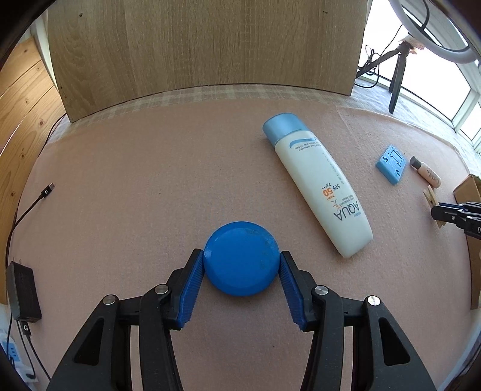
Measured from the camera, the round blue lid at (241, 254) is 111 millimeters away.
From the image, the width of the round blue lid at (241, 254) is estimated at 47 millimeters.
